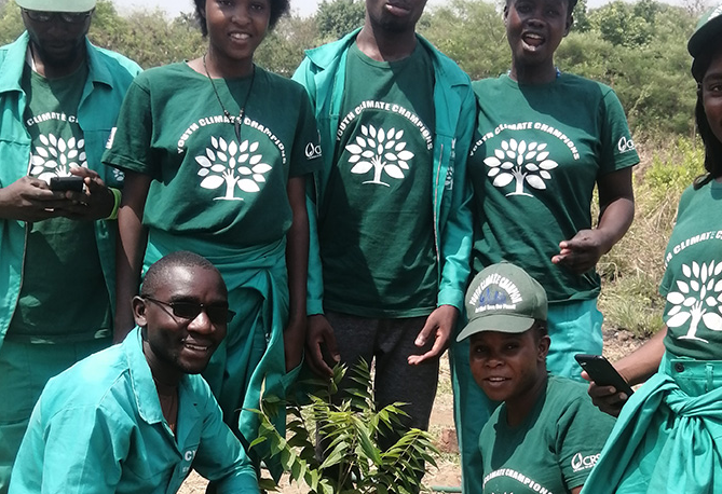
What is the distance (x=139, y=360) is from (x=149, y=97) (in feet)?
2.72

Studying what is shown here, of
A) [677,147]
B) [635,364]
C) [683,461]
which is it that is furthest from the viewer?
[677,147]

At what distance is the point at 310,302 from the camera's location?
3.25 m

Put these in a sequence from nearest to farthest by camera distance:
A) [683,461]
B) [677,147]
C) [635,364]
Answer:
[683,461] → [635,364] → [677,147]

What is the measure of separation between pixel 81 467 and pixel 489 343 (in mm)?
1176

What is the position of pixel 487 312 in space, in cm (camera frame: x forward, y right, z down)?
(290, 37, 19)

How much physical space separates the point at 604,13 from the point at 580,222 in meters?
20.8

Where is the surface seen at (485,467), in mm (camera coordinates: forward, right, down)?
(2954, 370, 658)

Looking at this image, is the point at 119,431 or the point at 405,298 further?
the point at 405,298

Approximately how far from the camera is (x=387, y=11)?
10.6 feet

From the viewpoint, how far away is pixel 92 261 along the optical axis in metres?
3.30

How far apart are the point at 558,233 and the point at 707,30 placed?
100 centimetres

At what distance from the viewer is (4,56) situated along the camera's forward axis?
10.9 feet

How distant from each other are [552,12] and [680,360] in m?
1.33

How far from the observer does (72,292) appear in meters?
3.30

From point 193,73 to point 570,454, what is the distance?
1586 millimetres

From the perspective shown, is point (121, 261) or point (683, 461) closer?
point (683, 461)

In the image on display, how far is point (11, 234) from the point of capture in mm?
3259

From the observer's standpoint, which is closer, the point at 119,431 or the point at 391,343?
the point at 119,431

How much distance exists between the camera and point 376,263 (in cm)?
326

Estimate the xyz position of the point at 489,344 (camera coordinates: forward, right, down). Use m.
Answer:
(2.90, 0.37, 0.29)

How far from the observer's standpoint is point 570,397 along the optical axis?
281 centimetres

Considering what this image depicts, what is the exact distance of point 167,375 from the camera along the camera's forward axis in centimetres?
275
